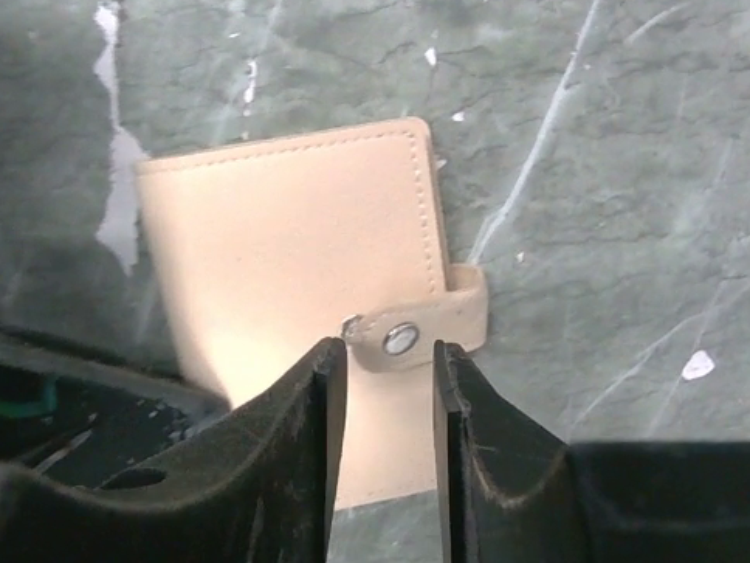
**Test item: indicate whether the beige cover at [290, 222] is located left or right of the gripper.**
left

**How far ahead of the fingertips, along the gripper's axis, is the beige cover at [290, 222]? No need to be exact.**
about 4 centimetres

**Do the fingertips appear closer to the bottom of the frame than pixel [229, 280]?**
yes

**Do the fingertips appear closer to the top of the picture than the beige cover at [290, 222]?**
no

